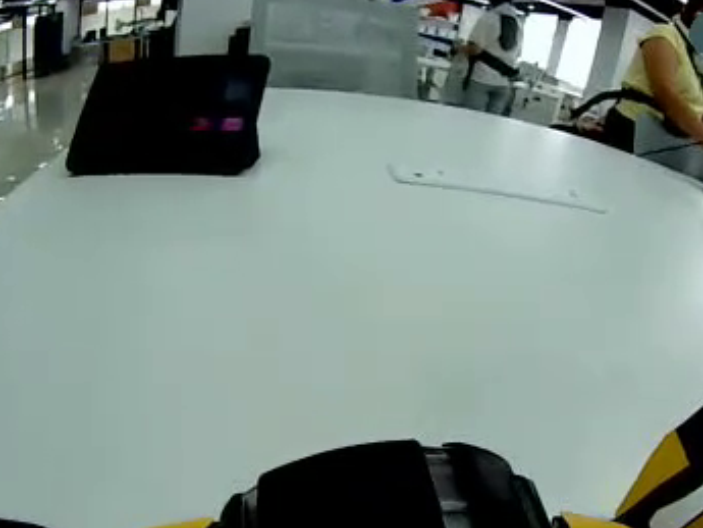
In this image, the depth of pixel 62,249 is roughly 30.4 centimeters.
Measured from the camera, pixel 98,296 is 25.8 centimeters away.
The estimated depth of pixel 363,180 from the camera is 48.1 centimeters.
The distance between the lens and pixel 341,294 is 28.6 centimeters.
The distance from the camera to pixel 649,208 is 62.6 centimeters.
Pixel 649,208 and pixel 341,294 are 63.7 centimeters apart.
